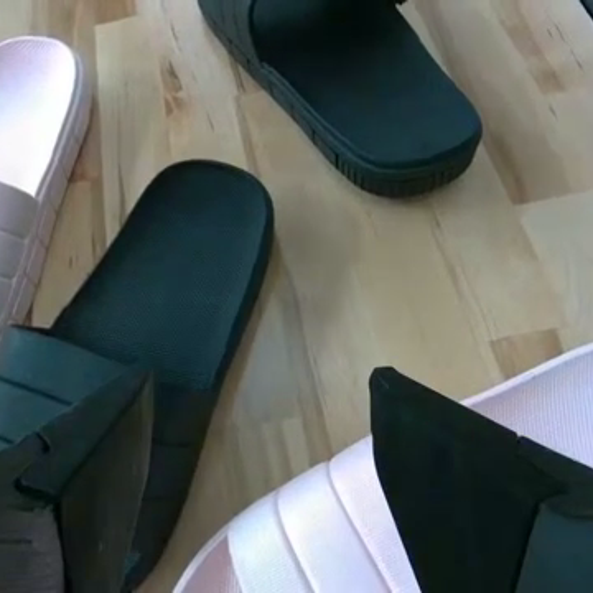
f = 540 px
Report the distance the matte black rubber slide at (333, 51) lies ahead of the fingertips along the gripper's heading.

9.7 inches or so.

To point the jaws dead-on at the matte black rubber slide at (333, 51), how much should they move horizontally and vertically in the gripper's own frame?

Move 2.2 inches to the right and 3.4 inches up to align with the matte black rubber slide at (333, 51).

